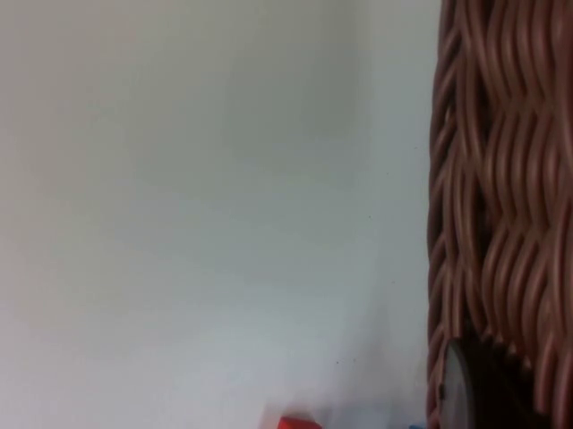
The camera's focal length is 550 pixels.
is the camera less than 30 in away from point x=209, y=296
Yes.
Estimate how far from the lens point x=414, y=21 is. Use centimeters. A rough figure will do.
The distance between the lens and point x=414, y=21 is 37 cm.
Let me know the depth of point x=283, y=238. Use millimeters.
The estimated depth of point x=283, y=238 from the camera is 347 mm.
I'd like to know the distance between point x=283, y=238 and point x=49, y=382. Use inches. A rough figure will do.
The segment joining point x=283, y=238 and point x=49, y=382 has a length of 6 in.
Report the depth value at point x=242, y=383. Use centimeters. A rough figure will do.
The depth of point x=242, y=383 is 34 cm.
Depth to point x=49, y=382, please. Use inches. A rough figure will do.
The camera sees point x=49, y=382 at a depth of 12 in.
